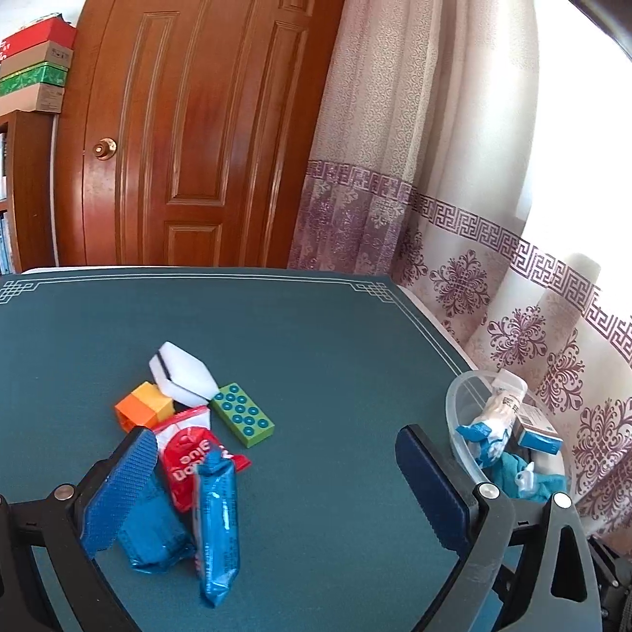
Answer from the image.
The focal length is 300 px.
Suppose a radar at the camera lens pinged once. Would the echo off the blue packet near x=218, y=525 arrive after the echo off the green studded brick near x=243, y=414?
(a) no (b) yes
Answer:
(a)
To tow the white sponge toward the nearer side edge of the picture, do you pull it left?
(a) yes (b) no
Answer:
(a)
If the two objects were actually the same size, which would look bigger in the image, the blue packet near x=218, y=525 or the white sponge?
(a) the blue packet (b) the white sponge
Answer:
(a)
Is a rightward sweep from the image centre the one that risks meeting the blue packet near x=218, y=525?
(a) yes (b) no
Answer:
(b)
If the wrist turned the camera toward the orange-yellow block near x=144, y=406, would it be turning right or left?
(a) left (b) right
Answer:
(a)
